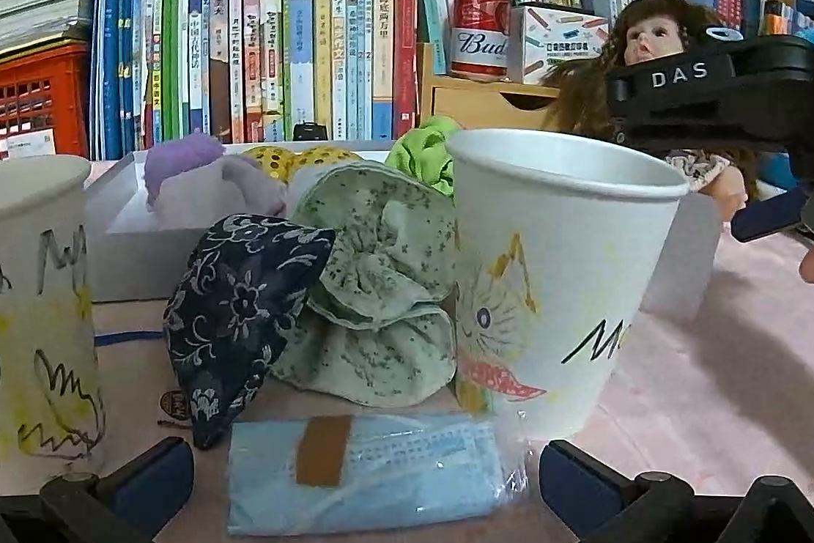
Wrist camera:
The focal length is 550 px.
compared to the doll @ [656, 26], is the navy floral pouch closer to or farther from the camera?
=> Closer
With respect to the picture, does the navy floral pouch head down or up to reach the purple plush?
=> Up
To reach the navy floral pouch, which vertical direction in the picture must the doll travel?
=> Down
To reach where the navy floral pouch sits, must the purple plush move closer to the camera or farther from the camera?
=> Closer
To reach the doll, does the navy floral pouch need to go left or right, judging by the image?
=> Right
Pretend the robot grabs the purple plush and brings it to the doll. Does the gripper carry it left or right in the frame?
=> Right
